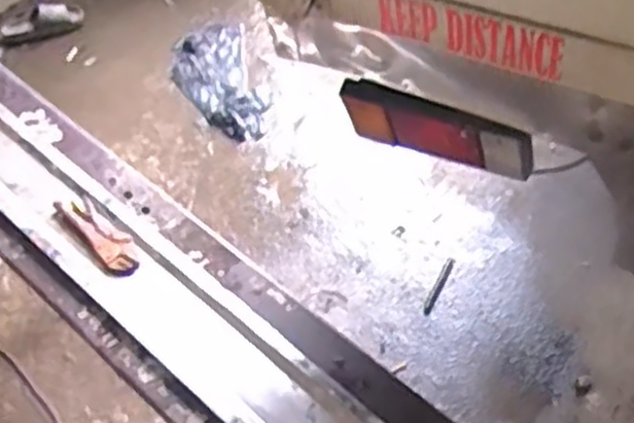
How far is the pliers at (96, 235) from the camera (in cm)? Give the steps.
Edges: (61, 201), (128, 276)
Actual span across the line of sight ≈ 18.0 cm
Span in pixels = √((128 - 61)² + (276 - 201)²) = 101 px
Focal length ≈ 780 px
Distance from the camera = focal length · actual span / span in pixels = 780 · 18.0 / 101 = 139.0 cm
